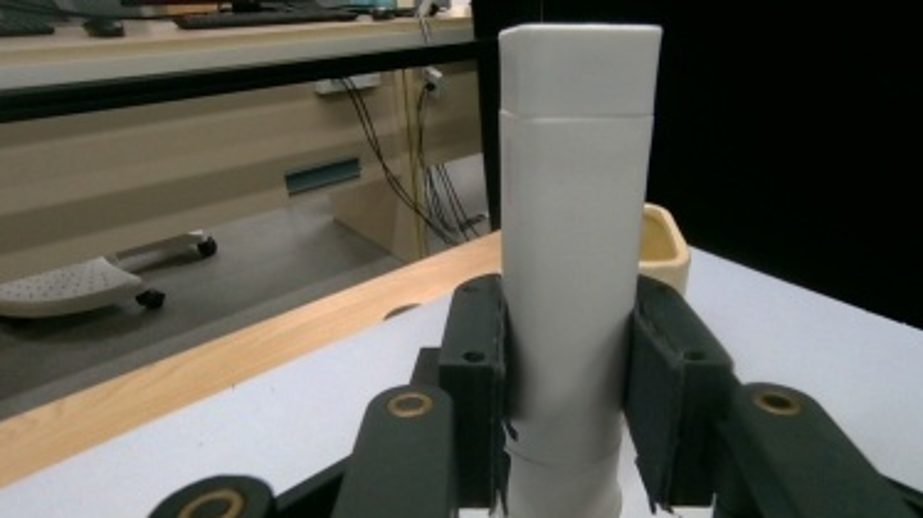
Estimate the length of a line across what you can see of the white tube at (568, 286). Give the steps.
Actual size: about 2.2 cm
Opposite edges: (502, 286), (635, 286)
Apparent size = 635 - 502 = 133 px
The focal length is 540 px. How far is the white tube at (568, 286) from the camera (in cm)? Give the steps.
Depth = focal length * actual size / apparent size = 540 * 2.2 / 133 = 8.9 cm
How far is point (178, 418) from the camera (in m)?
0.322
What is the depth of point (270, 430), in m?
0.315
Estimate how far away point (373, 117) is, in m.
1.476
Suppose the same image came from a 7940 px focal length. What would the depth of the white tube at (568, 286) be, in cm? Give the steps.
Depth = focal length * actual size / apparent size = 7940 * 2.2 / 133 = 131.3 cm
